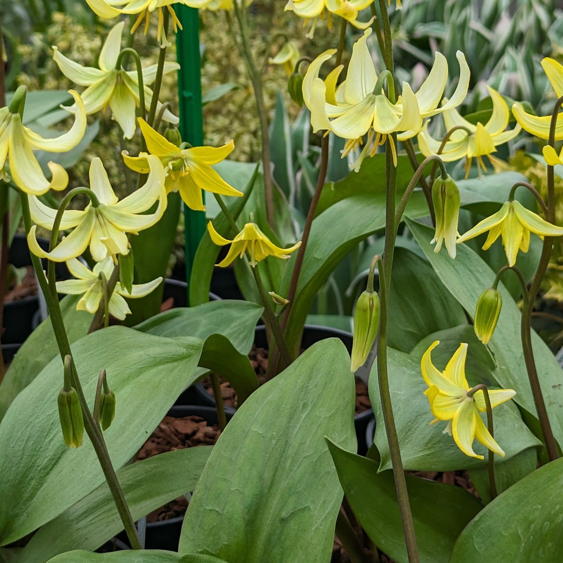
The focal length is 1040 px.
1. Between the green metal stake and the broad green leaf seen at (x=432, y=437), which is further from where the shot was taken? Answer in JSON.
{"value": "green metal stake"}
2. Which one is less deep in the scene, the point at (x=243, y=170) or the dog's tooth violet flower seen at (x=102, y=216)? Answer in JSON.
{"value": "dog's tooth violet flower seen at (x=102, y=216)"}
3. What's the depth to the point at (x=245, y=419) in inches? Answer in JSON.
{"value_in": 16.9}
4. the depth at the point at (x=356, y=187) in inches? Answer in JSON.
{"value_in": 23.2}
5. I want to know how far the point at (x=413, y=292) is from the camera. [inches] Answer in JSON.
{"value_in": 21.8}
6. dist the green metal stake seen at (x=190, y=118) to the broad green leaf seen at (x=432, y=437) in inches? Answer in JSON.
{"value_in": 10.2}
